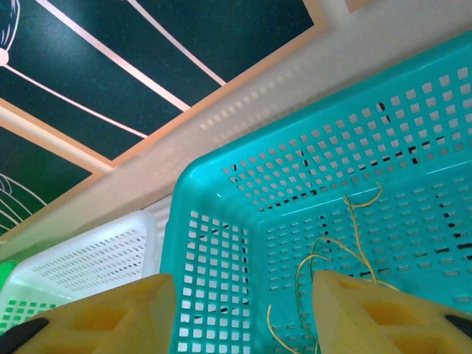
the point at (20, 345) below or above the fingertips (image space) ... below
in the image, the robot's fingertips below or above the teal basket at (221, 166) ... below
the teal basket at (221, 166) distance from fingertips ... 195 mm
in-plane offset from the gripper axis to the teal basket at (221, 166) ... left 16 mm, down 41 mm
